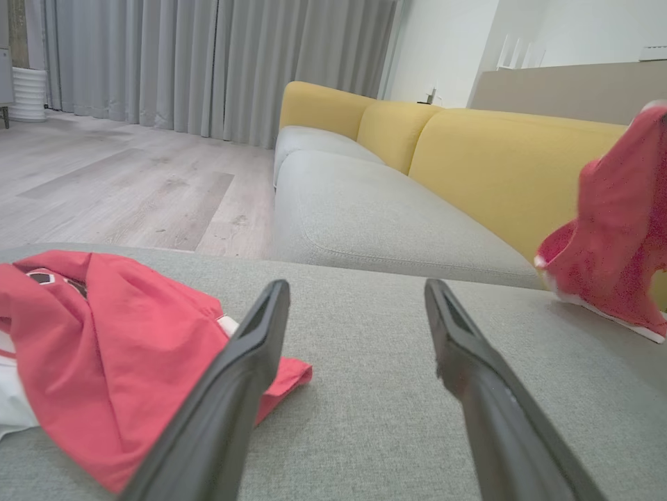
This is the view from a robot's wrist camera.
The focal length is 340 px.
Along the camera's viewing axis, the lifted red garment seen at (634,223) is 33.2 cm out.
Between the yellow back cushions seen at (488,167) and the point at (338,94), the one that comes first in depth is the yellow back cushions seen at (488,167).
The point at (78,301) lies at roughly 21.4 cm from the camera.
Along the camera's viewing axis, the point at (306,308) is 33.8 cm out.
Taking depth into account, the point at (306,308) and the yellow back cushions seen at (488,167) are 94.9 cm apart.
